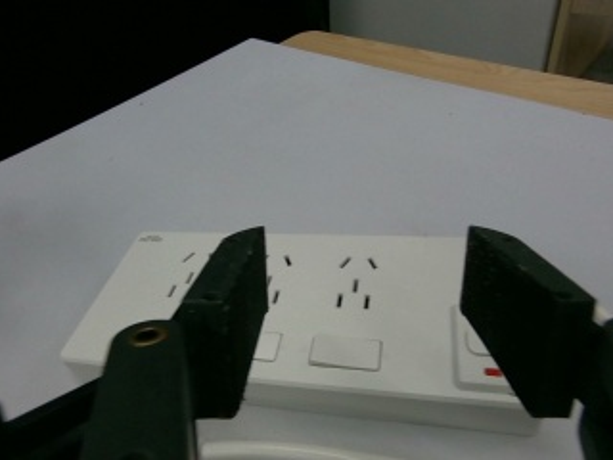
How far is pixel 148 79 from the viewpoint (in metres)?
1.08

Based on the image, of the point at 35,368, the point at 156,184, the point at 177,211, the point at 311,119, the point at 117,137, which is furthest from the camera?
the point at 117,137

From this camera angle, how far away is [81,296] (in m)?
0.26

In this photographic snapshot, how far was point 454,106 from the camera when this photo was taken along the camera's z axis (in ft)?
1.12

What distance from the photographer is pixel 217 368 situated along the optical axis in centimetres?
7.5

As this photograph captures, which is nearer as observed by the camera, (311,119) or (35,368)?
(35,368)

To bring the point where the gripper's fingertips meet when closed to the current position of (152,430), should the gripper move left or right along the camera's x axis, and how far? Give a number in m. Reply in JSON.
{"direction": "left", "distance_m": 0.033}

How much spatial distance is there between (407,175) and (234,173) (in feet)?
0.43

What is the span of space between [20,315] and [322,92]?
298 millimetres

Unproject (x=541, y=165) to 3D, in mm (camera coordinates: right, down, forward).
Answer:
(157, -43, 270)

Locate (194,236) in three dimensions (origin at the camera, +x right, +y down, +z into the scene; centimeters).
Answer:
(-6.4, 0.4, 24.4)

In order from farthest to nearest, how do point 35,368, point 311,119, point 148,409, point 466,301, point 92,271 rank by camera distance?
point 311,119
point 92,271
point 35,368
point 466,301
point 148,409

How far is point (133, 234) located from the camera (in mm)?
295

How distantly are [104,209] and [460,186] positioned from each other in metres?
0.26

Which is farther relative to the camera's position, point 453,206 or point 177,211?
point 177,211

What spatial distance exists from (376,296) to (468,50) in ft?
4.64

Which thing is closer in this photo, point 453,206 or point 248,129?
point 453,206

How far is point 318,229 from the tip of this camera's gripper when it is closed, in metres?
0.15

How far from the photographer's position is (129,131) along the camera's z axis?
0.41 meters

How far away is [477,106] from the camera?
0.34 m

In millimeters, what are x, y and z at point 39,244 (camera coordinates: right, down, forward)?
(-190, 10, 306)

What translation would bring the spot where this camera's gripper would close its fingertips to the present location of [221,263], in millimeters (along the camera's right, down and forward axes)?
(-33, 1, -23)

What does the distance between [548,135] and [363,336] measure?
0.731 ft

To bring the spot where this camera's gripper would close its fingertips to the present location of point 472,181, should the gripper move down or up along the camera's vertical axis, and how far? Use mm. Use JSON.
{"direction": "up", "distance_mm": 39}

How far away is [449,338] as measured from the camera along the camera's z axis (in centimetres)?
16.8

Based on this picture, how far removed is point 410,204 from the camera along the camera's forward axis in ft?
0.87

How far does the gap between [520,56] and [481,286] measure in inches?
56.73
